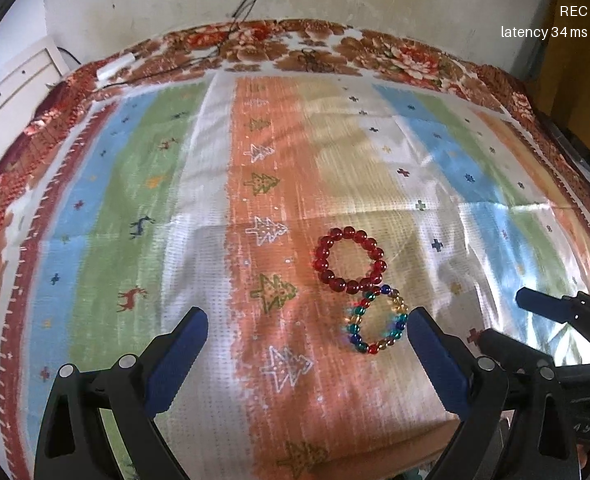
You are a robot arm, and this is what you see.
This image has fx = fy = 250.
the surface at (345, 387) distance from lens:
6.9 inches
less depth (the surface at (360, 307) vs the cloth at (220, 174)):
The surface at (360, 307)
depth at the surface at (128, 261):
8.7 inches
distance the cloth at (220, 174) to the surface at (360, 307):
8.8 inches
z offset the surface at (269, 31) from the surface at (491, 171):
9.4 inches
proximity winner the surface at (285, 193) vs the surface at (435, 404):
The surface at (435, 404)
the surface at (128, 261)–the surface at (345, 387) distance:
9.4 inches
